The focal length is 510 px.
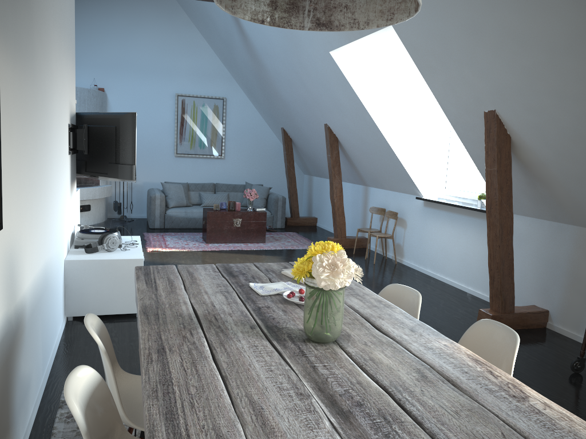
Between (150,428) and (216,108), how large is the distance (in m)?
9.18

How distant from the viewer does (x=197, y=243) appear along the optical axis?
7.61m

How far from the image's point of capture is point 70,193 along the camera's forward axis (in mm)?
4481

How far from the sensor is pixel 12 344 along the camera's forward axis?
2175mm

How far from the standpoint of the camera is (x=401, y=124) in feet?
20.3

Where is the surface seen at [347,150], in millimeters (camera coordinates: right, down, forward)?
(806, -1027, 7560)

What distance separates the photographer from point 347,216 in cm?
866

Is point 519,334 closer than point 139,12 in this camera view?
Yes

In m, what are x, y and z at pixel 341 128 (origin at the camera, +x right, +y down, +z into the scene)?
(0.68, -1.28, 7.12)

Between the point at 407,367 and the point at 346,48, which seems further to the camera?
the point at 346,48

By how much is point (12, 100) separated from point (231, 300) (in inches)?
49.7

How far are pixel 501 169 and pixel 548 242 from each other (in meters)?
0.92

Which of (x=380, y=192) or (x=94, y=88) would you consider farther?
(x=94, y=88)

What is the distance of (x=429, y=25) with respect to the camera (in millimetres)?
4009

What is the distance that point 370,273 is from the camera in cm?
626

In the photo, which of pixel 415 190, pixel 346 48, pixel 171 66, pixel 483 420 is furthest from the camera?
pixel 171 66

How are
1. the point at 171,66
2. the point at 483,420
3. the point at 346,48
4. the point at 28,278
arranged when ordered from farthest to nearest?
the point at 171,66
the point at 346,48
the point at 28,278
the point at 483,420

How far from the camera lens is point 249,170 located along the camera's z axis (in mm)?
10352

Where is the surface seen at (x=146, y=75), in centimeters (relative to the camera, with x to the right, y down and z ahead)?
(-274, -270, 948)

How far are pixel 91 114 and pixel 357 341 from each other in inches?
157

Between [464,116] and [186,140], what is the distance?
648cm

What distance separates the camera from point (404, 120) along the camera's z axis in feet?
20.3

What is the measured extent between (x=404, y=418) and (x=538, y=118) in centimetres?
311
